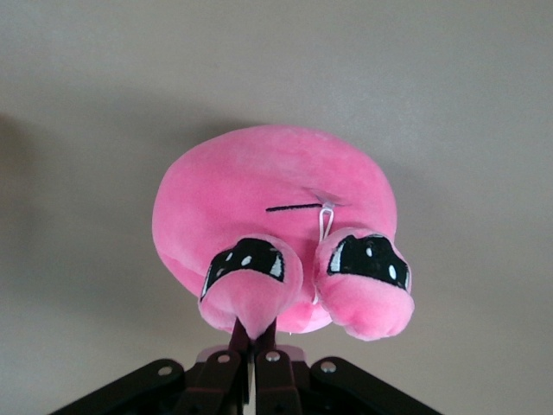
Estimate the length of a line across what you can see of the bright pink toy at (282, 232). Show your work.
Physical size ~ 16.7 cm
Opposite edges: (153, 231), (394, 233)
Size in pixels = sqrt((394 - 153)**2 + (233 - 231)**2) = 241 px
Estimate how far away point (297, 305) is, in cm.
18.2
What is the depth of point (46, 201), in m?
0.392
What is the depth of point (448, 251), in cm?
38.2
